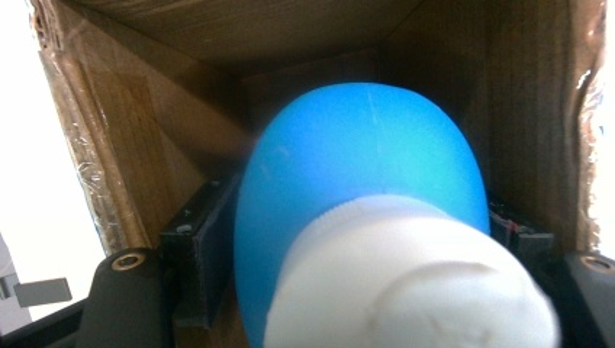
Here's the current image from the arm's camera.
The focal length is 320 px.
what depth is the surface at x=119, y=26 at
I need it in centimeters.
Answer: about 8.1 cm
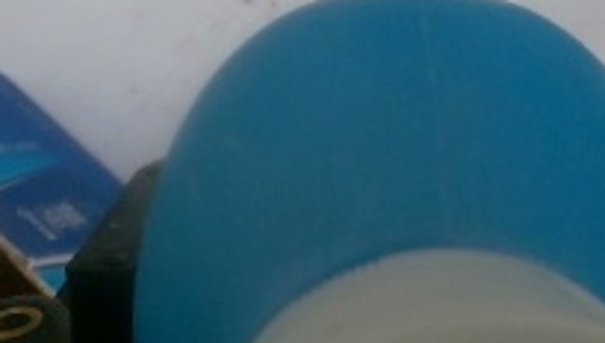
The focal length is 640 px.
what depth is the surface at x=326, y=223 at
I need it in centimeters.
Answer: about 7.9 cm
